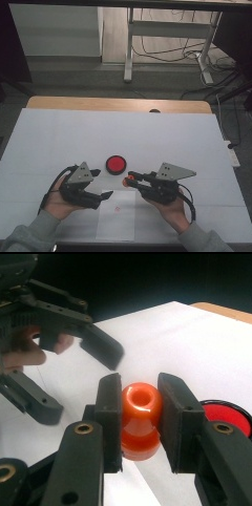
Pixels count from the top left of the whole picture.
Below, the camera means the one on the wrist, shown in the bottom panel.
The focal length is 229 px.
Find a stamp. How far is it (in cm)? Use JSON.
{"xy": [140, 414], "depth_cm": 9.1}
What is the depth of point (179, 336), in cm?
41.9
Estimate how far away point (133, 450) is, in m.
0.095
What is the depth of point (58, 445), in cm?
23.6
